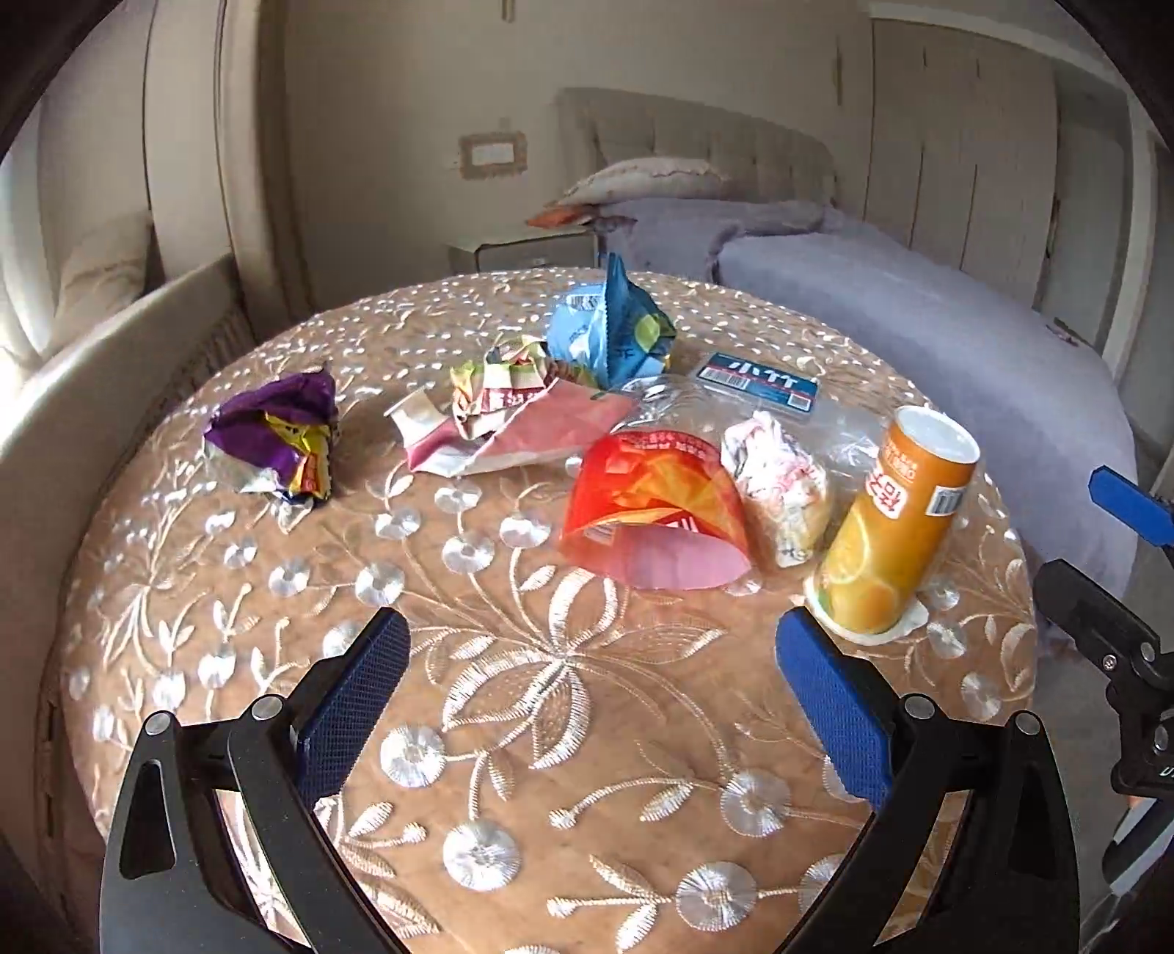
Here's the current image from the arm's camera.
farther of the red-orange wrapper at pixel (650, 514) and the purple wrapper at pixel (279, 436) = the purple wrapper
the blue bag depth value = 10.4 inches
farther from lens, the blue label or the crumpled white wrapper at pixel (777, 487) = the blue label
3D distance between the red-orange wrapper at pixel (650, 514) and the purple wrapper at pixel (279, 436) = 8.2 inches
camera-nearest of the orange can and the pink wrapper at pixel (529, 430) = the orange can
